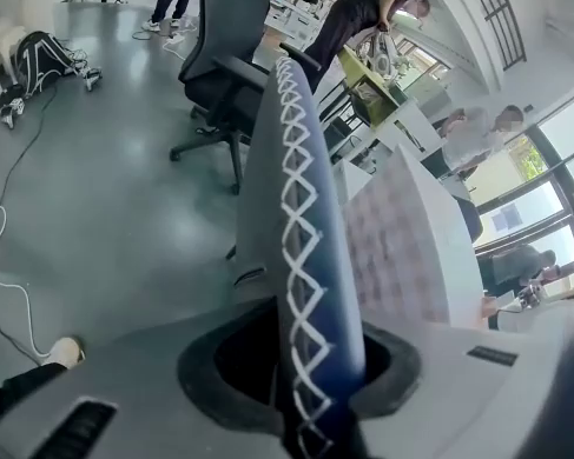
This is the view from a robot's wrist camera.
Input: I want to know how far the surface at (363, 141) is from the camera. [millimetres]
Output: Roughly 737 mm.
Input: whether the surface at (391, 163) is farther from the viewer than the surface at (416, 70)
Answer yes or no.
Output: No.
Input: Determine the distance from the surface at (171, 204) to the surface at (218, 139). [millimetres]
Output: About 415 mm apart.
